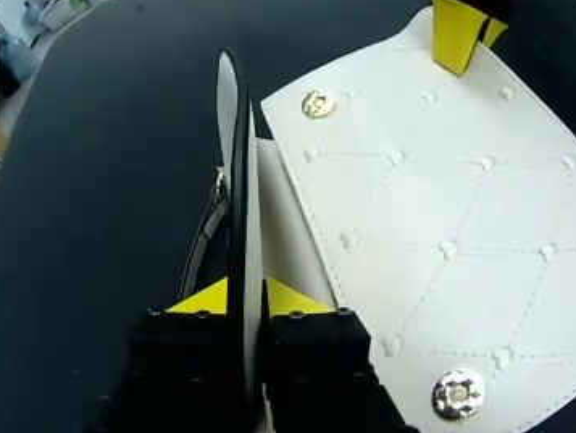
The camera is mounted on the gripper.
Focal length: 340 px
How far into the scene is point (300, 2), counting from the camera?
Maybe 29 cm.

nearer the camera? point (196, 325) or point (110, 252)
It's point (196, 325).

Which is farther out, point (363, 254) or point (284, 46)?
Looks like point (284, 46).

